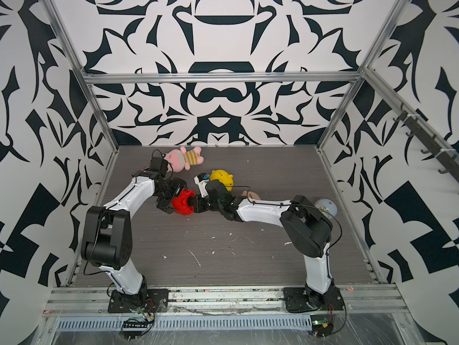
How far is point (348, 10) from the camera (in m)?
0.78
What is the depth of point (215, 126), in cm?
116.8
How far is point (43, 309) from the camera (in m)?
0.74
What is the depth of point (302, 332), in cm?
69.9
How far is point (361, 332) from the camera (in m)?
0.70
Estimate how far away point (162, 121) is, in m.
1.15
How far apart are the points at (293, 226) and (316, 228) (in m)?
0.07
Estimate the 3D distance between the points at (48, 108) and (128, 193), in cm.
49.3
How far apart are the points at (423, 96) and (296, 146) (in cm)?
60.1
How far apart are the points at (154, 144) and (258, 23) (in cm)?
78.7
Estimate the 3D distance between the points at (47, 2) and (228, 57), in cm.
64.8
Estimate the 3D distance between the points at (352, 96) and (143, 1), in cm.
95.6
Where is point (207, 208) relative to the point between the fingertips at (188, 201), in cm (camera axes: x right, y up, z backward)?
8.1, -1.3, 9.8
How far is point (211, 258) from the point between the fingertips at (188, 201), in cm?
24.6
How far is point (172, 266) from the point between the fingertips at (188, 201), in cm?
25.9
